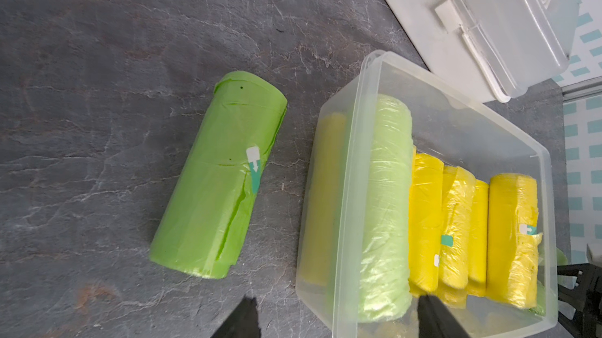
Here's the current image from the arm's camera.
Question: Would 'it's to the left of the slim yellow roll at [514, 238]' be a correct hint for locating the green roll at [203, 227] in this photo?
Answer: Yes

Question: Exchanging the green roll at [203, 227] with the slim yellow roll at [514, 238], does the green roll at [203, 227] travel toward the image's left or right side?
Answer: Right

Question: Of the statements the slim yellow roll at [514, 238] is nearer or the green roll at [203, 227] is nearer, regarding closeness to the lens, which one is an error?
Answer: The slim yellow roll is nearer

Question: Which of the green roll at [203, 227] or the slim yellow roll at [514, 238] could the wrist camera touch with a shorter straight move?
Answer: The green roll

